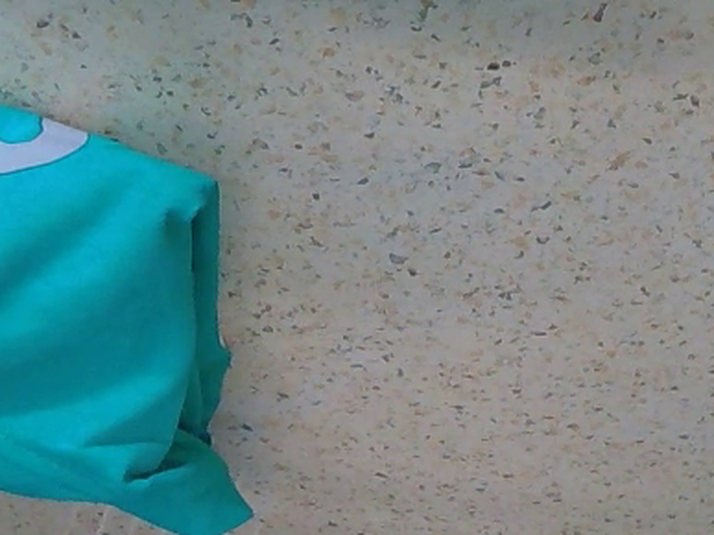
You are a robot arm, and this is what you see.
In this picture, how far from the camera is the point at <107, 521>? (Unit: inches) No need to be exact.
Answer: About 14 inches.
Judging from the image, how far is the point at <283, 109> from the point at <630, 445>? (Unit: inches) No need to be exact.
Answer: About 7 inches.
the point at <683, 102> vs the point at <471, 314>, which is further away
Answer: The point at <471, 314>.
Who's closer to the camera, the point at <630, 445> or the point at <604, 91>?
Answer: The point at <604, 91>.
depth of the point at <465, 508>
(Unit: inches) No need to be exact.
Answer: About 12 inches.
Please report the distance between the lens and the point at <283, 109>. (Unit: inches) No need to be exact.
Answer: About 7 inches.
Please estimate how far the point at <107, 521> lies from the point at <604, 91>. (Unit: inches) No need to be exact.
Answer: About 11 inches.
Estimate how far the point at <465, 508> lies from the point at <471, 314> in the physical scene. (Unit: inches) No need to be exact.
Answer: About 5 inches.
